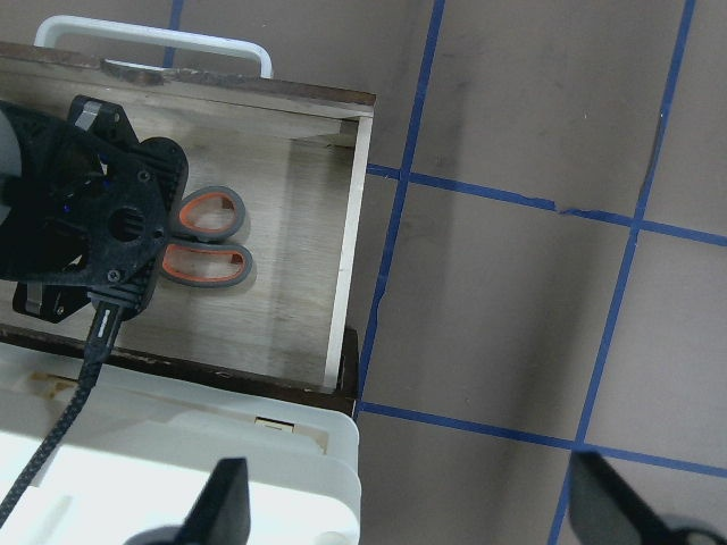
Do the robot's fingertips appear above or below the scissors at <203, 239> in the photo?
Below.

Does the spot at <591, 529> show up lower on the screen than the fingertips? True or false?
True.

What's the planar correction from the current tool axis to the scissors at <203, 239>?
138 millimeters left, then 61 millimeters up.

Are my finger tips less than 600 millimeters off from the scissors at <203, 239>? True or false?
True.

